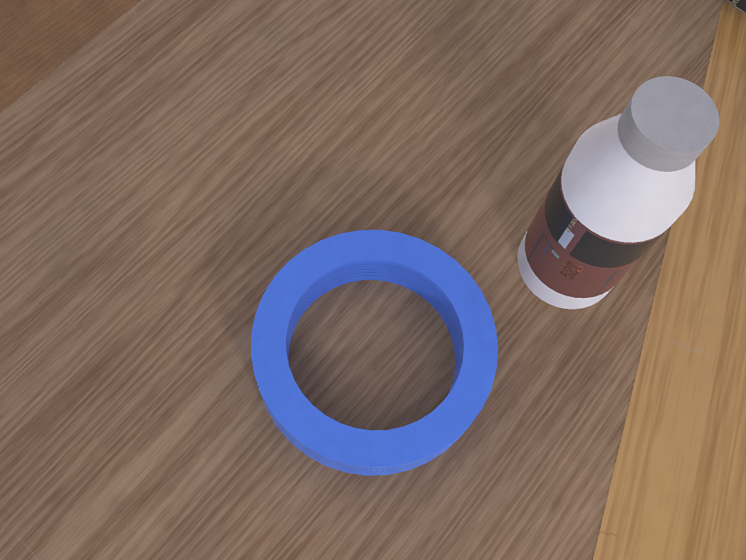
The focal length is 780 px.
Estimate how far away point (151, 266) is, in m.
0.364
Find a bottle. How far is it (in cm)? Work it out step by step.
Pixel: (618, 193)
Edges: (573, 149), (663, 233)
Size in the image = √((663 - 573)² + (233 - 149)²) = 123 px
True size ≈ 4.6 cm
Depth = focal length × true size / size in the image = 780 × 4.6 / 123 = 29.2 cm
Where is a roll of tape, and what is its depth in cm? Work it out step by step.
Pixel: (409, 273)
Edges: (285, 264), (459, 437)
Size in the image = √((459 - 285)² + (437 - 264)²) = 245 px
True size ≈ 10.5 cm
Depth = focal length × true size / size in the image = 780 × 10.5 / 245 = 33.4 cm
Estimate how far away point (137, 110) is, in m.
0.395
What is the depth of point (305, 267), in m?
0.343
